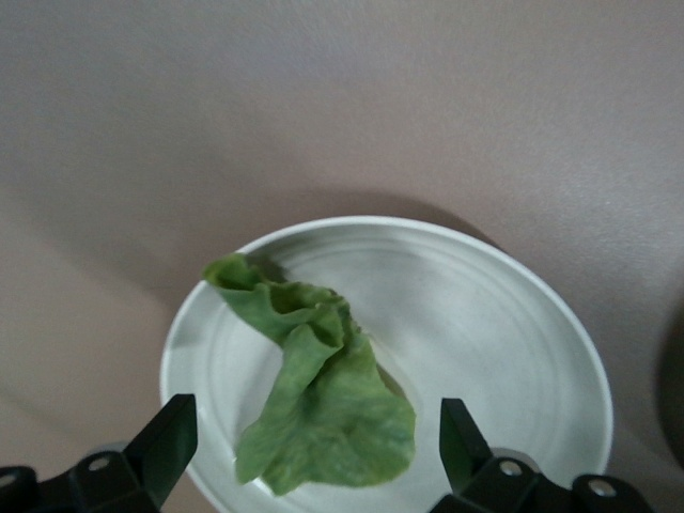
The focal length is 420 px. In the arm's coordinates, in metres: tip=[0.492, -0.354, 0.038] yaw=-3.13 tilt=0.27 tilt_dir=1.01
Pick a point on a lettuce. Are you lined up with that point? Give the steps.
Lettuce: pixel (321, 395)
Where the gripper would land: (324, 402)
Gap right in the picture ≈ -0.002 m
Gap up in the picture ≈ 0.003 m
Picture right, in the arm's axes = (cos(yaw), sin(yaw)) = (cos(-3.13), sin(-3.13)) = (-1.000, -0.012)
Picture up, in the arm's axes = (-sin(yaw), cos(yaw)) = (0.012, -1.000)
Move = gap right × picture right + gap up × picture up = -0.002 × (-1.000, -0.012) + 0.003 × (0.012, -1.000) = (0.002, -0.003) m
Goal = tip + move = (0.492, -0.354) + (0.002, -0.003) = (0.494, -0.357) m
Length of the move = √(0.002² + (-0.003)²) = 0.004 m
Lined up (within 0.02 m)? 0.004 < 0.02, so yes
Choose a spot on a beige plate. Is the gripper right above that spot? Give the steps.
Beige plate: pixel (513, 342)
Where the gripper would land: (324, 402)
Gap right in the picture ≈ 0.079 m
Gap up in the picture ≈ 0.018 m
Picture right, in the arm's axes = (cos(yaw), sin(yaw)) = (cos(-3.13), sin(-3.13)) = (-1.000, -0.012)
Picture up, in the arm's axes = (-sin(yaw), cos(yaw)) = (0.012, -1.000)
Move = gap right × picture right + gap up × picture up = 0.079 × (-1.000, -0.012) + 0.018 × (0.012, -1.000) = (-0.079, -0.019) m
Goal = tip + move = (0.492, -0.354) + (-0.079, -0.019) = (0.413, -0.373) m
Length of the move = √((-0.079)² + (-0.019)²) = 0.081 m
Lined up (within 0.02 m)? 0.081 ≥ 0.02, so no
